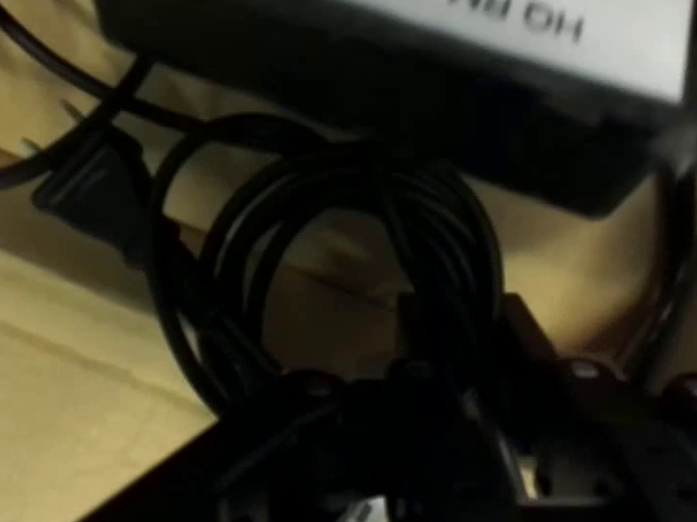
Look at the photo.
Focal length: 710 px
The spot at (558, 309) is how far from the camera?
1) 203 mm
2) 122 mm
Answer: 1
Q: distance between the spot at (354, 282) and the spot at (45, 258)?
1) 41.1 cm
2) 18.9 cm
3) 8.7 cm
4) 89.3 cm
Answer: 3
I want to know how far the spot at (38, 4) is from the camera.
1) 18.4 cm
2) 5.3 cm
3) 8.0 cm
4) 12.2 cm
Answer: 1
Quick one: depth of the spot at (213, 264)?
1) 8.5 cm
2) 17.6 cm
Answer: 2
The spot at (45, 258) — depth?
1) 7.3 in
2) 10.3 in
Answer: 1
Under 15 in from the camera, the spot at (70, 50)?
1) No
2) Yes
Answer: 2
